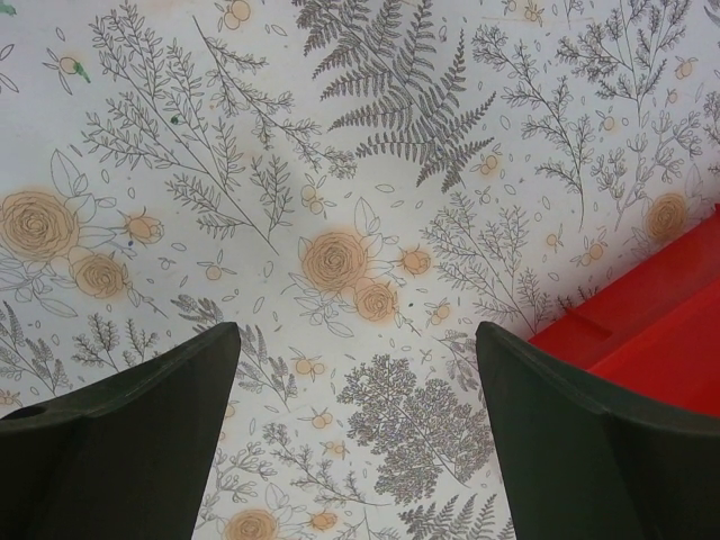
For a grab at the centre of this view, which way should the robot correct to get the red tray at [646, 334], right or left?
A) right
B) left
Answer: A
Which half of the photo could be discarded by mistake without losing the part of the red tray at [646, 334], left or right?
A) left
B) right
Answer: A
